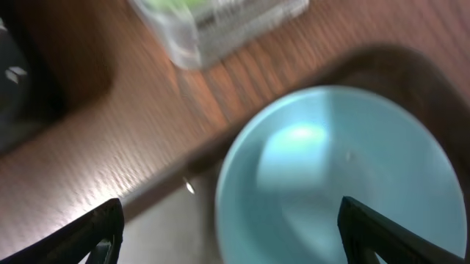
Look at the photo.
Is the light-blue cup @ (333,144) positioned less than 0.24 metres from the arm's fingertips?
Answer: Yes.
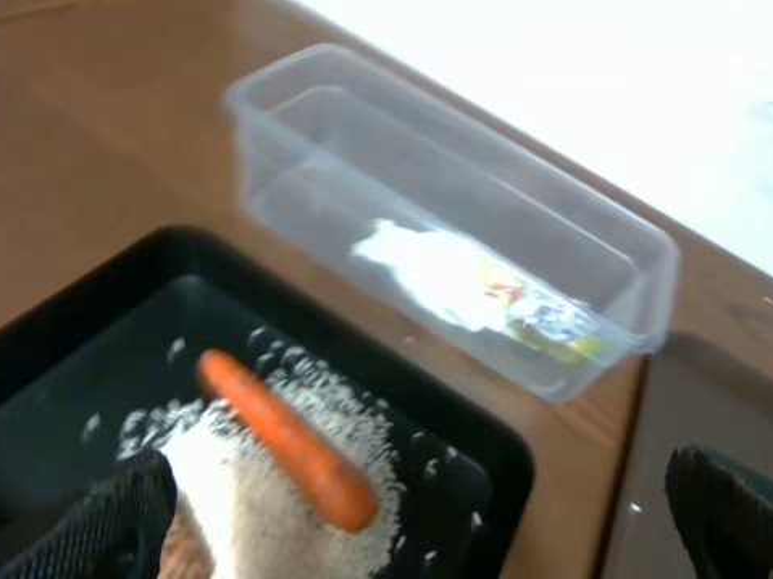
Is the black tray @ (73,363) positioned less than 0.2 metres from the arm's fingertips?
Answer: No.
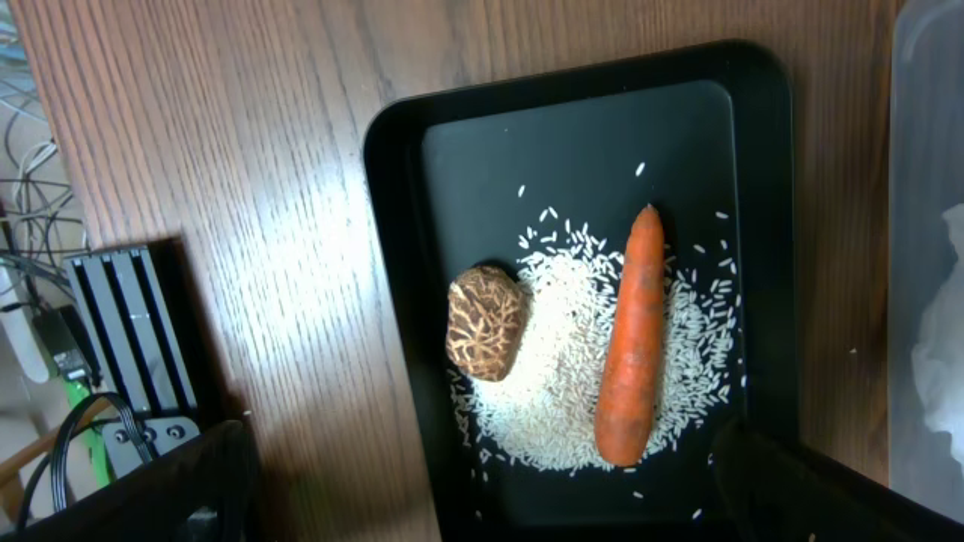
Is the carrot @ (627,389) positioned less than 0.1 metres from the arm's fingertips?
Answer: No.
